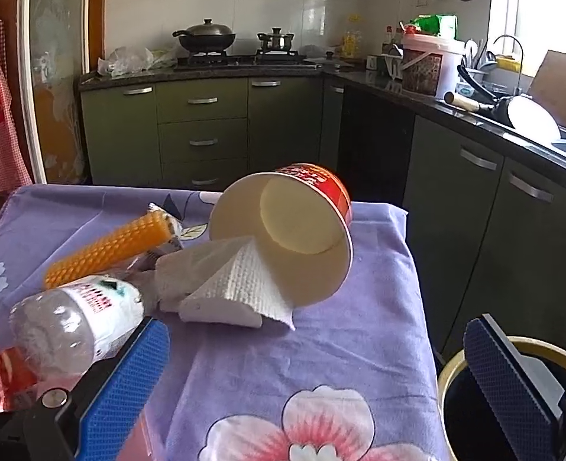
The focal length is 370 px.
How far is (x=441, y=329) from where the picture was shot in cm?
103.4

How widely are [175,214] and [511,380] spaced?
18.78 inches

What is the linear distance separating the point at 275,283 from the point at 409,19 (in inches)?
81.18

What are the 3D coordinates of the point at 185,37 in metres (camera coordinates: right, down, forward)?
(-0.541, -1.023, 1.710)

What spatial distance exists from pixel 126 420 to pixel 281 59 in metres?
2.081

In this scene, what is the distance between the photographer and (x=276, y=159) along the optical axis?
6.411 feet

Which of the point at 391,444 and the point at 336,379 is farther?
the point at 336,379

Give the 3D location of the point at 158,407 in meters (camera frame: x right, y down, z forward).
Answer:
(-0.097, 0.135, 0.245)

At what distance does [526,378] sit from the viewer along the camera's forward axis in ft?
0.227

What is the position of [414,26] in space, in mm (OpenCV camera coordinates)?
(437, -695, 1044)

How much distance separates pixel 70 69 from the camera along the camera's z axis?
1414mm

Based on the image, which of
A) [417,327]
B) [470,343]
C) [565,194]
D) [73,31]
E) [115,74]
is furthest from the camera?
[115,74]

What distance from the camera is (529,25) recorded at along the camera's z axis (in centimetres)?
110.4

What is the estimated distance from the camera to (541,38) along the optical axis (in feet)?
3.483

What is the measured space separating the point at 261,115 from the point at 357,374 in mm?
1702

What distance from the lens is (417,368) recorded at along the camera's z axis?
27.7cm

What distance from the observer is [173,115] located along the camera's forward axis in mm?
1708

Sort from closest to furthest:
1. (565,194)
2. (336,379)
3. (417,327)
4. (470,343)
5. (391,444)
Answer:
(470,343), (391,444), (336,379), (417,327), (565,194)

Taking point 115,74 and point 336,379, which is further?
point 115,74

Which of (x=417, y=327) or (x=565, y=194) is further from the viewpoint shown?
(x=565, y=194)

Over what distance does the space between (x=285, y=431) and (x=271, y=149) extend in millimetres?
1783

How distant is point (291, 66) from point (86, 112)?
3.569 ft

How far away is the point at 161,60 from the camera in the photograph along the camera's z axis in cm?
186.4
